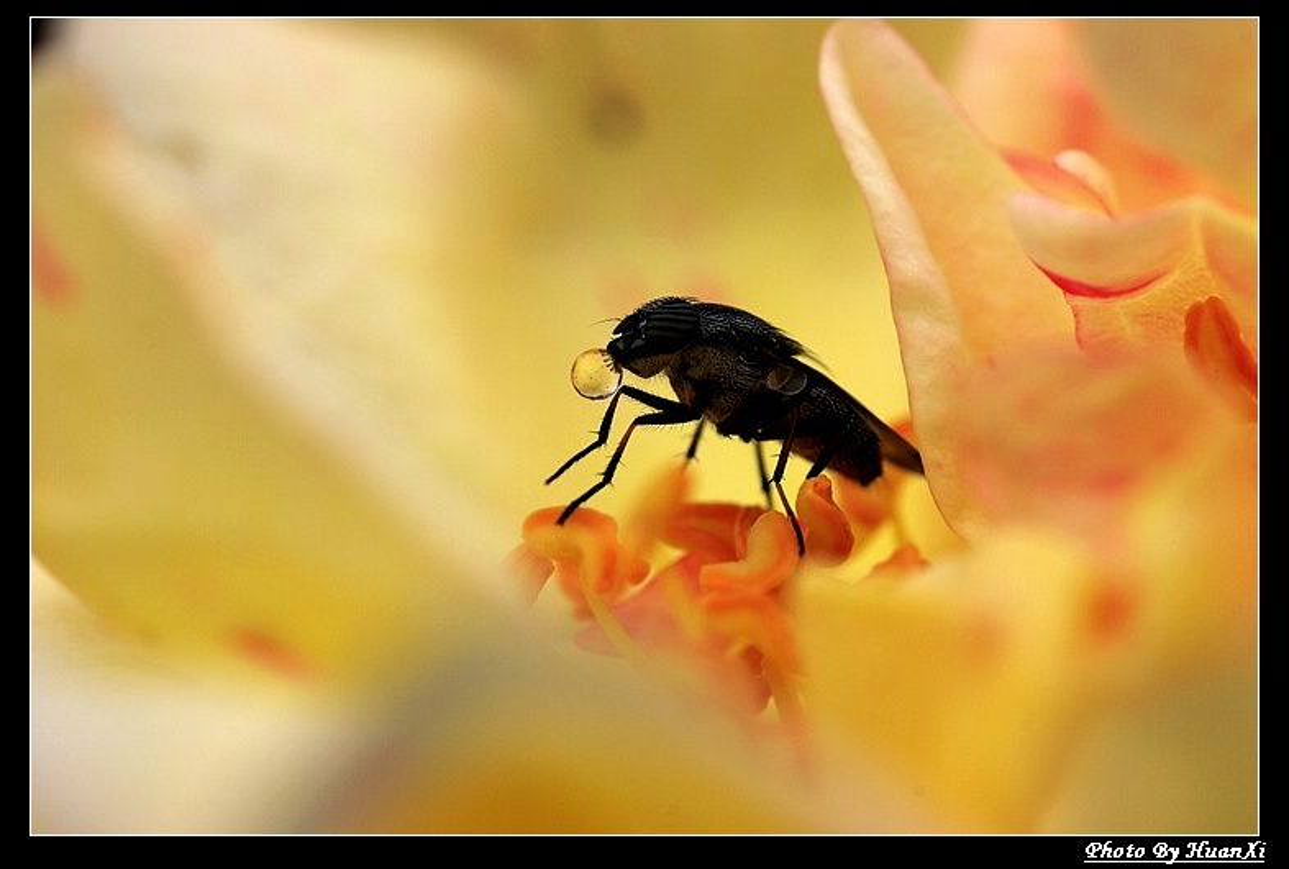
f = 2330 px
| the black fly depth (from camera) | 2.3 inches |
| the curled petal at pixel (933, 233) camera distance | 2.0 inches |
